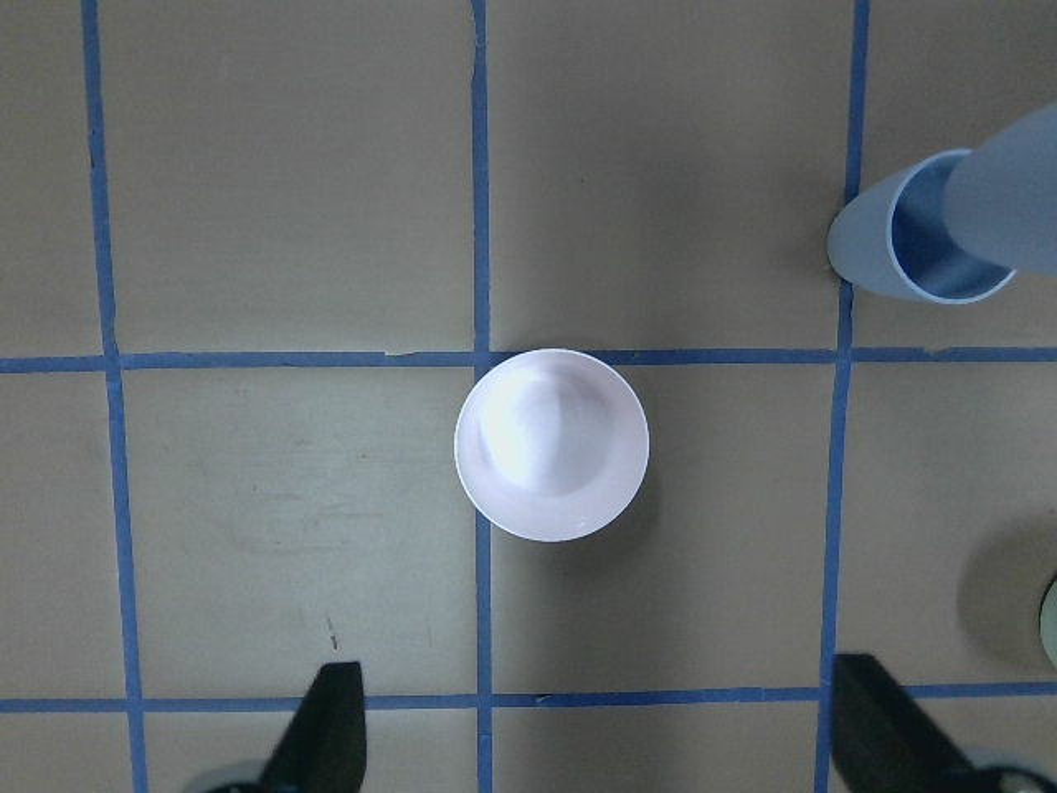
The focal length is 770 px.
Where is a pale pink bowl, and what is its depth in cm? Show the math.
Position in the image: (552, 443)
Edges: (455, 446), (649, 446)
Size in the image = 649 - 455 = 194 px
True size ≈ 12.0 cm
Depth = focal length · true size / size in the image = 770 · 12.0 / 194 = 47.6 cm
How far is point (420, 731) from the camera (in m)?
0.546
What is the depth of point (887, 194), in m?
0.407
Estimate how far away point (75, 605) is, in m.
0.527
